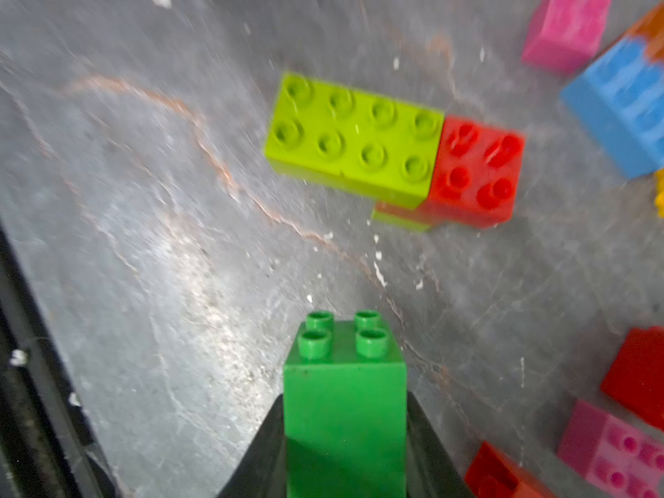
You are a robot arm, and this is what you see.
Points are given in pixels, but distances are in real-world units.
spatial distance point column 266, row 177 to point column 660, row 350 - 222 mm
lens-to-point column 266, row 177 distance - 163 mm
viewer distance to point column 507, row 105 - 163 mm
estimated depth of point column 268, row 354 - 155 mm
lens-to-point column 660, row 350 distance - 132 mm
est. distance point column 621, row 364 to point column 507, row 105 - 149 mm
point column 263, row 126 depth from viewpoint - 166 mm
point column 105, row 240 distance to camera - 162 mm
